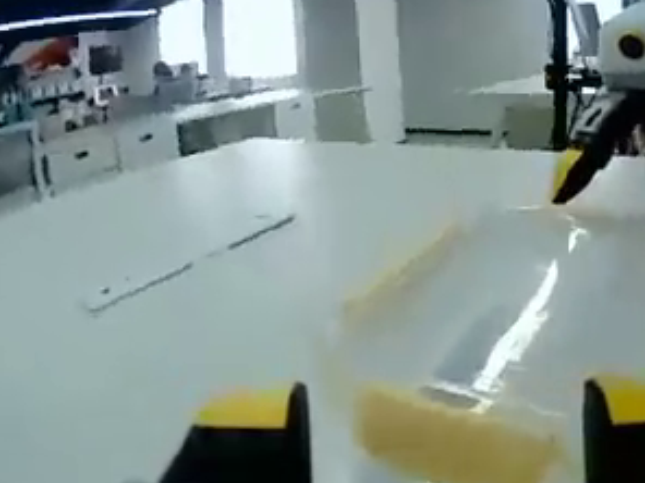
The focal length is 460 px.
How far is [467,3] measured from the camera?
4.627 metres

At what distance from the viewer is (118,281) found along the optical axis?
46.1 cm

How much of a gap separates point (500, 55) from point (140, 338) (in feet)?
17.086

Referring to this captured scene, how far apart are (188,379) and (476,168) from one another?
563mm

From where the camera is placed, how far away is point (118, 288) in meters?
0.446

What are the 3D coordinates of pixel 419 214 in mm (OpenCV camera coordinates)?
(115, -32, 539)

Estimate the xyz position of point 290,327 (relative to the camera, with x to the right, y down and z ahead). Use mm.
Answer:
(-25, 64, 345)

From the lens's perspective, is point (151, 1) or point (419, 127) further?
point (151, 1)

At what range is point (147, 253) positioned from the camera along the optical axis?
0.531 meters

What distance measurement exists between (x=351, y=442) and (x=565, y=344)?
0.146m

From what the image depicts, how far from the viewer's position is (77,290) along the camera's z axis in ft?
1.481

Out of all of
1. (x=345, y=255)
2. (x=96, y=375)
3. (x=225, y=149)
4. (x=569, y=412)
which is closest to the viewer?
(x=569, y=412)

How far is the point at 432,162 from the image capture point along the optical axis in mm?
785

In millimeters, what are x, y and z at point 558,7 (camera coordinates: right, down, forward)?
(484, -495, 791)

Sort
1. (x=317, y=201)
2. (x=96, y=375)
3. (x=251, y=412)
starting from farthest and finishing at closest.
(x=317, y=201), (x=96, y=375), (x=251, y=412)

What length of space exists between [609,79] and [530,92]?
2014mm

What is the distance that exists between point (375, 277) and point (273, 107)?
2.905 meters

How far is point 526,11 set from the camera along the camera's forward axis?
4.249 metres

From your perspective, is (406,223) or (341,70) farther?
(341,70)

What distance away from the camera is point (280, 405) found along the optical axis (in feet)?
0.354

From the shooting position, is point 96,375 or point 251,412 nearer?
point 251,412

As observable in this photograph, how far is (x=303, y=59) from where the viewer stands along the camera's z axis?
190.53 inches

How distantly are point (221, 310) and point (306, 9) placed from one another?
4.912 m
